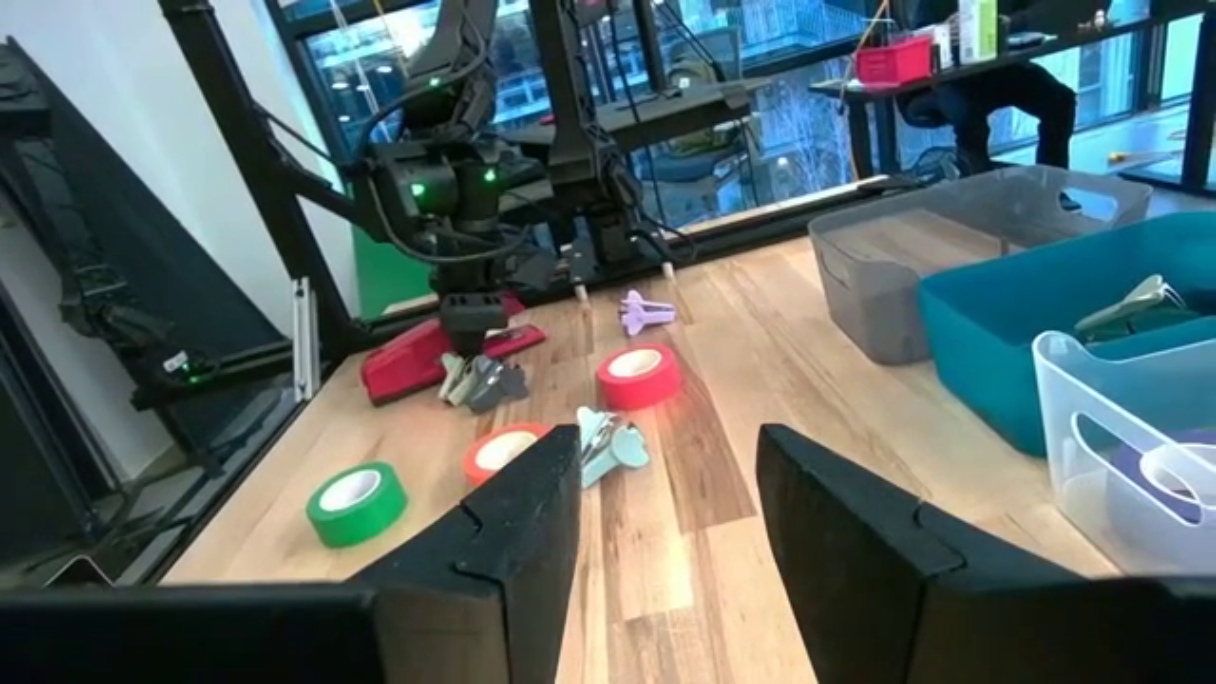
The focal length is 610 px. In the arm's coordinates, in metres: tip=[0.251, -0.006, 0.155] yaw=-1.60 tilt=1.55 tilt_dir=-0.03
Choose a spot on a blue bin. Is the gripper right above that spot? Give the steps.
Blue bin: pixel (1002, 301)
Going straight down, the gripper lands: below the picture
Offset right in the picture ≈ 0.218 m
Offset up in the picture ≈ 0.288 m
Picture right, in the arm's axes = (cos(yaw), sin(yaw)) = (cos(-1.60), sin(-1.60)) = (-0.029, -1.000)
Picture up, in the arm's axes = (-sin(yaw), cos(yaw)) = (1.000, -0.029)
Move = offset right × picture right + offset up × picture up = 0.218 × (-0.029, -1.000) + 0.288 × (1.000, -0.029) = (0.282, -0.226) m
Goal = tip + move = (0.251, -0.006) + (0.282, -0.226) = (0.533, -0.232) m
Length of the move = √(0.282² + (-0.226)²) = 0.361 m
Lined up (within 0.02 m)? 0.361 ≥ 0.02, so no
